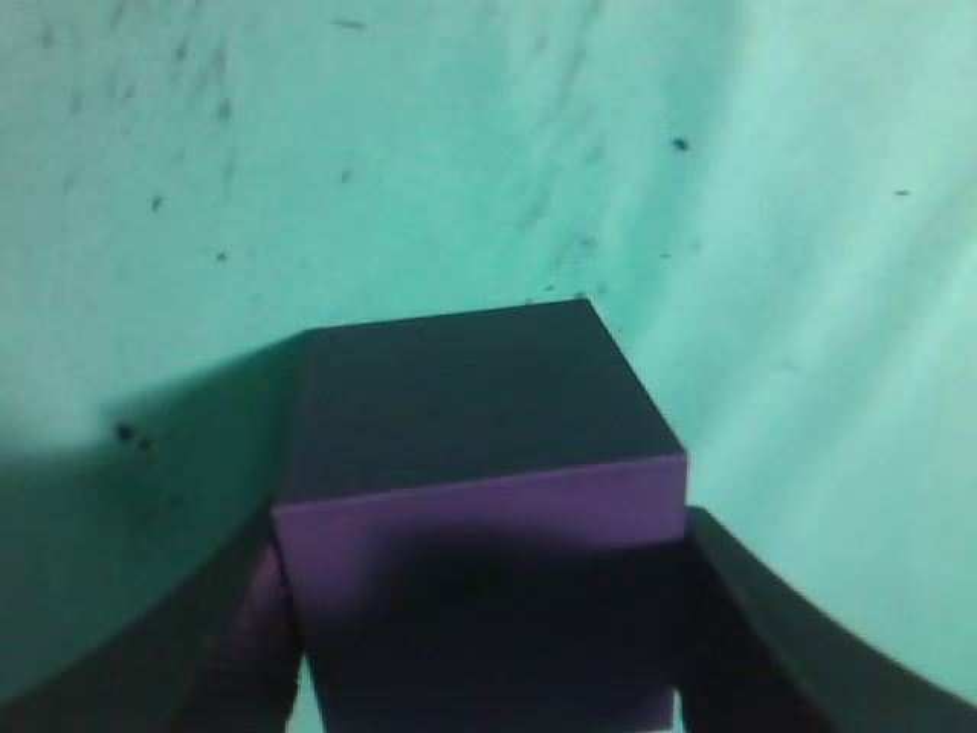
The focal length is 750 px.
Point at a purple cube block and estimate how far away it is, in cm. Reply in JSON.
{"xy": [483, 487], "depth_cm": 10.0}
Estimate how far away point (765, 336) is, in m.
0.168
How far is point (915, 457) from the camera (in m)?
0.191
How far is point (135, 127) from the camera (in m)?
0.131
